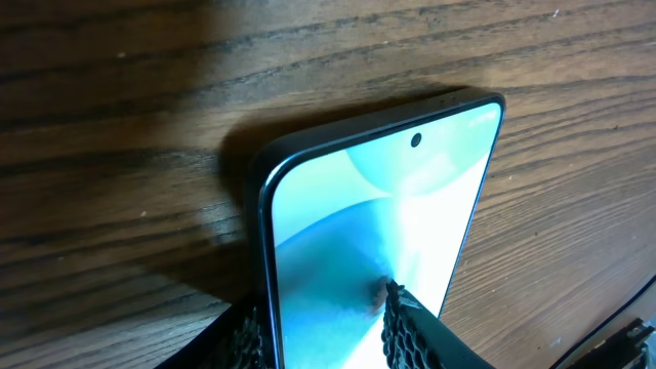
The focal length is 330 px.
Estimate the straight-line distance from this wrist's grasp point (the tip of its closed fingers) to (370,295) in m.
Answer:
0.015

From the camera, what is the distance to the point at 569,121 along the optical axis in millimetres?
124

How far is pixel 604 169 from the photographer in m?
0.161

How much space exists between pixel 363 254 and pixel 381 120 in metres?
0.036

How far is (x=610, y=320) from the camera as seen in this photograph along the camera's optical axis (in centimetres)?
36.0

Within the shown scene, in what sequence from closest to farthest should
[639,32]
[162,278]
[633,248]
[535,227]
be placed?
[162,278] < [639,32] < [535,227] < [633,248]

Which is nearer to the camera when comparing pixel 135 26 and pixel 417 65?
pixel 135 26

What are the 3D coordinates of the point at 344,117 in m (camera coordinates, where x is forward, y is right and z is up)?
(0.078, 0.004, 0.016)

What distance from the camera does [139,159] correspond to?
0.204ft

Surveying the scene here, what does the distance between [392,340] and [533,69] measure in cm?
9.1

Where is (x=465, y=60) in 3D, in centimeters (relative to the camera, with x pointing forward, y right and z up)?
(8.7, 3.6, 3.3)

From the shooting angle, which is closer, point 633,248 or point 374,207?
point 374,207

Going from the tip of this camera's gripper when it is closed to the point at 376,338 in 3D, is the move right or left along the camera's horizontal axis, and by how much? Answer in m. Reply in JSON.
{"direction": "right", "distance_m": 0.018}

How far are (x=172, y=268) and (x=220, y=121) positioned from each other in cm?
3.7

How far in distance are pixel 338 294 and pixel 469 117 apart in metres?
0.059

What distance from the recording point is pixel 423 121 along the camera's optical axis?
0.254 ft

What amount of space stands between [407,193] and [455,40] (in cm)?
4.0

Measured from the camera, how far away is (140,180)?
0.210ft

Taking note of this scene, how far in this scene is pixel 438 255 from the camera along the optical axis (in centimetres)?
11.2

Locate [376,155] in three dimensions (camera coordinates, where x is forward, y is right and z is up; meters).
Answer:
(0.075, 0.011, 0.007)

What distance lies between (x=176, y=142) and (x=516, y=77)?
9.6 centimetres

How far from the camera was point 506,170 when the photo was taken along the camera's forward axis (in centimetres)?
12.1

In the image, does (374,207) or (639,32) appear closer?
(374,207)

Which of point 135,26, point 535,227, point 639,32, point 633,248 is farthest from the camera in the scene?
point 633,248

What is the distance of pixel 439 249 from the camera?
110 mm

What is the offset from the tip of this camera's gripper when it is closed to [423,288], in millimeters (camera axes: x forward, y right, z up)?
(22, 35, -3)

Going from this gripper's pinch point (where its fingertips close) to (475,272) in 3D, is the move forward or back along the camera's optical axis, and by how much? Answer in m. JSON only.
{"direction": "forward", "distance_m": 0.056}
